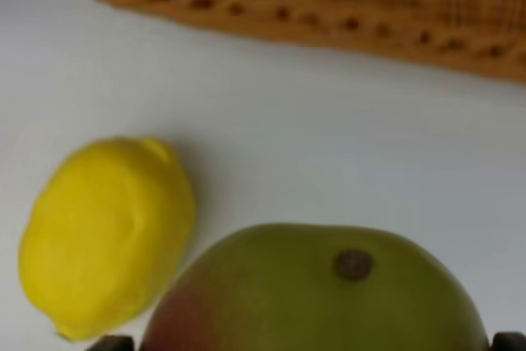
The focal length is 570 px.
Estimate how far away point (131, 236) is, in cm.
22.5
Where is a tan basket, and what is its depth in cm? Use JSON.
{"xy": [522, 24], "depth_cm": 25.9}
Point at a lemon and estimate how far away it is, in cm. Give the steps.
Position in the image: (105, 238)
Opposite edges: (35, 304), (178, 161)
Apparent span = √((178 − 35)² + (304 − 161)²) = 202 px
Actual span ≈ 8.0 cm
Distance from the camera = focal length × actual span / apparent span = 570 × 8.0 / 202 = 22.6 cm
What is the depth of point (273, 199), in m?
0.280
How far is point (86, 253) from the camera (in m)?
0.220
